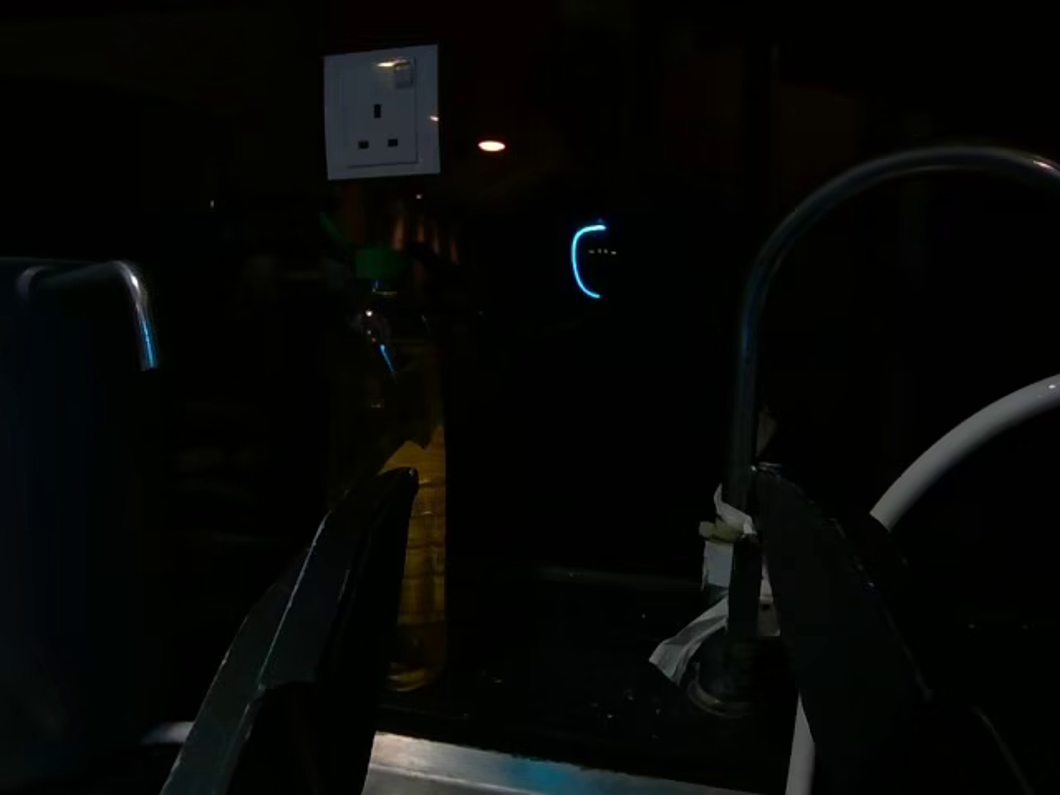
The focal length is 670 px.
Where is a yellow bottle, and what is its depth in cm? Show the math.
Position in the image: (418, 663)
Edge pixels: (414, 443), (416, 686)
Size in the image = √((416 - 414)² + (686 - 443)²) = 243 px
True size ≈ 15.6 cm
Depth = focal length × true size / size in the image = 670 × 15.6 / 243 = 43.0 cm
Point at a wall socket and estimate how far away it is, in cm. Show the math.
Position in the image: (381, 91)
Edge pixels: (379, 50), (383, 174)
Size in the image = √((383 - 379)² + (174 - 50)²) = 124 px
True size ≈ 7.9 cm
Depth = focal length × true size / size in the image = 670 × 7.9 / 124 = 42.7 cm
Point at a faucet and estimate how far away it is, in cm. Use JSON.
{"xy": [50, 274], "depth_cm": 30.9}
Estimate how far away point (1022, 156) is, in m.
0.27
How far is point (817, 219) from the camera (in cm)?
30.8
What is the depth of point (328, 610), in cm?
7.1
